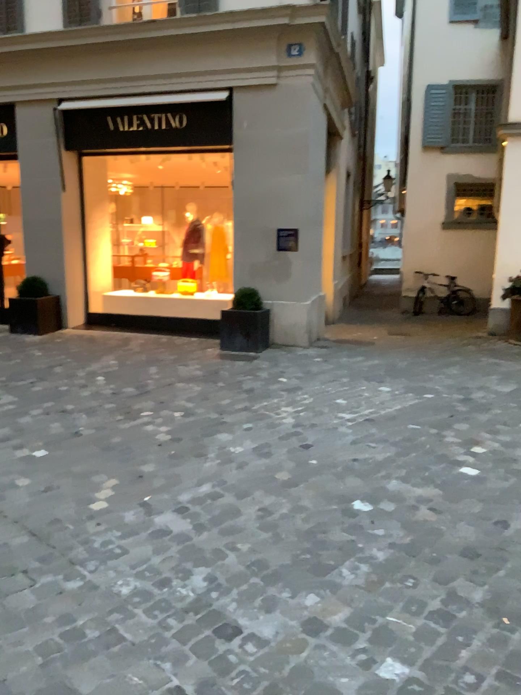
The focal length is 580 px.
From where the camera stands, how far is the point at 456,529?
8.78ft

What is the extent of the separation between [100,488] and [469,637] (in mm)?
1947

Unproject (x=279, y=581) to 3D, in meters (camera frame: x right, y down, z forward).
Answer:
(0.08, 0.95, 2.28)

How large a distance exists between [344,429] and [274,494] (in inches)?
46.5

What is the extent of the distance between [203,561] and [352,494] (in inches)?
38.3

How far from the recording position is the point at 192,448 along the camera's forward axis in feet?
12.2

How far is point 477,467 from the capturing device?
3404 millimetres

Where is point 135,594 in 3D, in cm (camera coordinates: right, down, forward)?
(-47, 96, 219)

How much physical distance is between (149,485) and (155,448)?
0.58m

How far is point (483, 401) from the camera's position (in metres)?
4.86

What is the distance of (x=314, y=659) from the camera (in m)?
1.87

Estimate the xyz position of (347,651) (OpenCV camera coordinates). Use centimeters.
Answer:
(29, 102, 190)

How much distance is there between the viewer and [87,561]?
95.1 inches

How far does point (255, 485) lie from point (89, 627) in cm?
129

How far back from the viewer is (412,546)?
2535 millimetres

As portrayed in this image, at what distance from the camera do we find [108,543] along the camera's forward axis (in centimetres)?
256

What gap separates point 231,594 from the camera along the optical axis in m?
2.19
